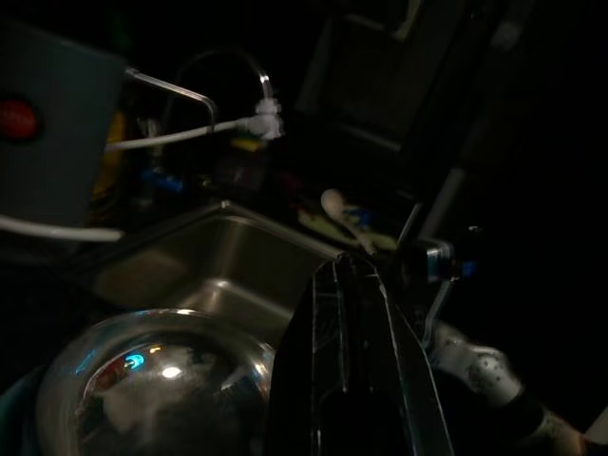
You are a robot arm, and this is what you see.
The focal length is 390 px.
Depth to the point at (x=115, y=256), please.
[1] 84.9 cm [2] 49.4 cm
2
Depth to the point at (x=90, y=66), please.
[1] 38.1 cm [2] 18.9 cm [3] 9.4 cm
1
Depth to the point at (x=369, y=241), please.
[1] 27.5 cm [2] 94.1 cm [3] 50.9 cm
2
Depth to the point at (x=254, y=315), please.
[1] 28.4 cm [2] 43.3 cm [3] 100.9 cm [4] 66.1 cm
4
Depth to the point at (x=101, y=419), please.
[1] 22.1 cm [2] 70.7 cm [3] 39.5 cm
1
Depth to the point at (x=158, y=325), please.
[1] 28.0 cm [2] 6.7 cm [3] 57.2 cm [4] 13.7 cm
1
